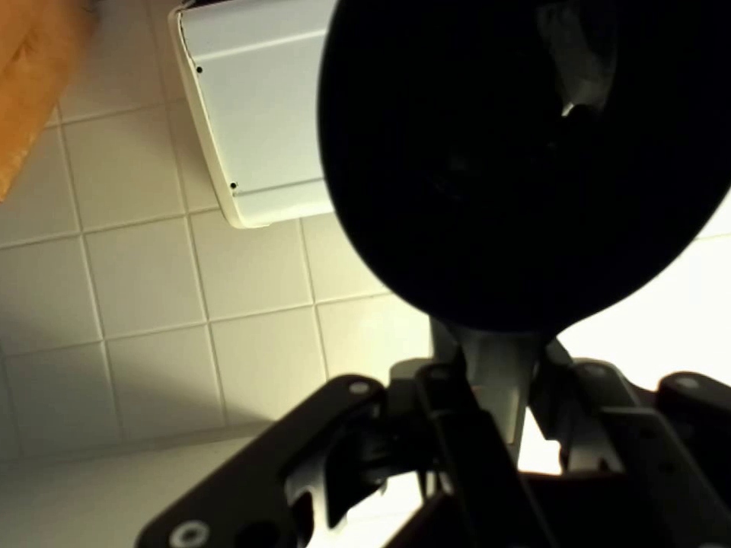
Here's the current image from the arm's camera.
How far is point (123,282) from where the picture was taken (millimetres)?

Estimated at 590 millimetres.

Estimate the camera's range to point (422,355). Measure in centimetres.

Somewhere near 57.0 centimetres.

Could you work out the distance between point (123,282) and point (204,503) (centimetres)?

Straight line: 55.1 centimetres.

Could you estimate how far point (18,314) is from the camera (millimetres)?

Depth: 605 millimetres.

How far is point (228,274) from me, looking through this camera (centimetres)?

That's 57.9 centimetres.

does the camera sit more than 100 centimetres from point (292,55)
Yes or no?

no

